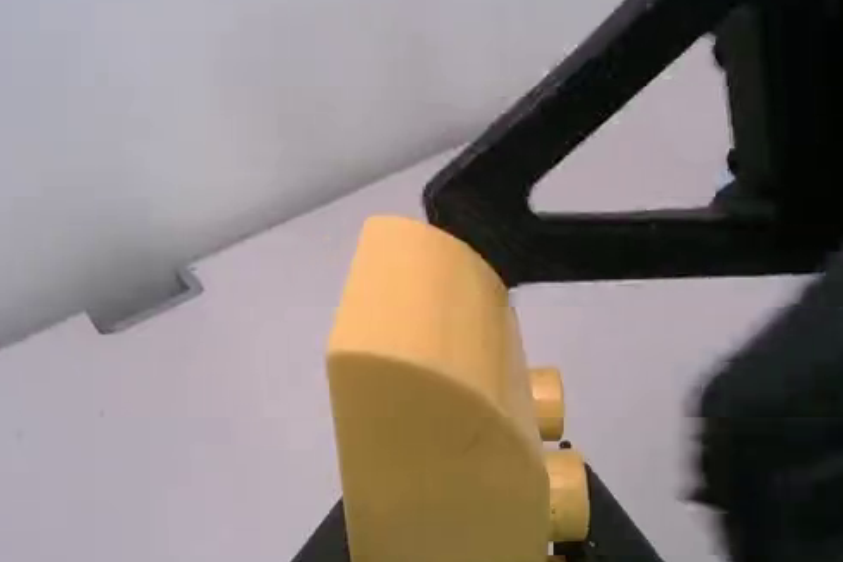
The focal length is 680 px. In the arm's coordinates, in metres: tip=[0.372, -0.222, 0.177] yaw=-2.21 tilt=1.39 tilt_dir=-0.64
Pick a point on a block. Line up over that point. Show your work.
Block: pixel (431, 443)
Spot straight below the gripper: (471, 502)
Offset right in the image ≈ -0.004 m
Offset up in the image ≈ -0.017 m, after correcting for the viewing angle (in raw pixels, the point is above the landing spot)
Image right, in the arm's axes = (cos(yaw), sin(yaw)) = (cos(-2.21), sin(-2.21)) = (-0.597, -0.803)
Image up, in the arm's axes = (-sin(yaw), cos(yaw)) = (0.803, -0.597)
Move = offset right × image right + offset up × image up = -0.004 × (-0.597, -0.803) + (-0.017) × (0.803, -0.597) = (-0.011, 0.013) m
Goal = tip + move = (0.372, -0.222) + (-0.011, 0.013) = (0.361, -0.209) m
Distance to move = √((-0.011)² + 0.013²) = 0.017 m
Lined up before moving (within 0.02 m)? 0.017 < 0.02, so yes
